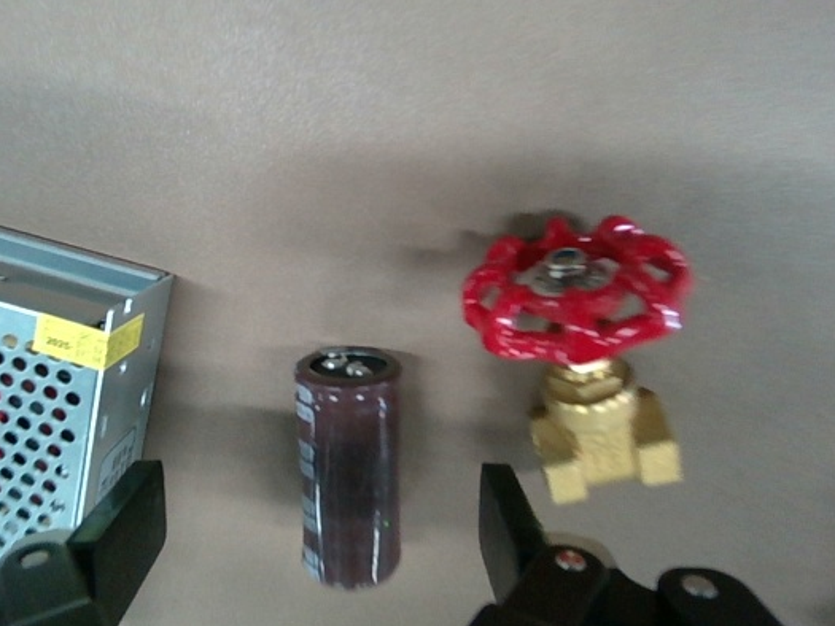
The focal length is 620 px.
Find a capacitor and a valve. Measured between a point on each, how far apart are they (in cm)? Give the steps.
Capacitor: at (349, 407), depth ≈ 16.6 cm
Valve: at (568, 299), depth ≈ 13.5 cm
Gap across the image ≈ 5.8 cm
Depth gap = 16.6 - 13.5 = 3.1 cm
Straight-line distance = sqrt(gap across the image^2 + depth gap^2) = sqrt(5.8^2 + 3.1^2) = 6.6 cm
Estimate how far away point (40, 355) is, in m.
0.155
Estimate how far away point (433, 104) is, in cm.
16.8
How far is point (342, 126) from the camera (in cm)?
17.2
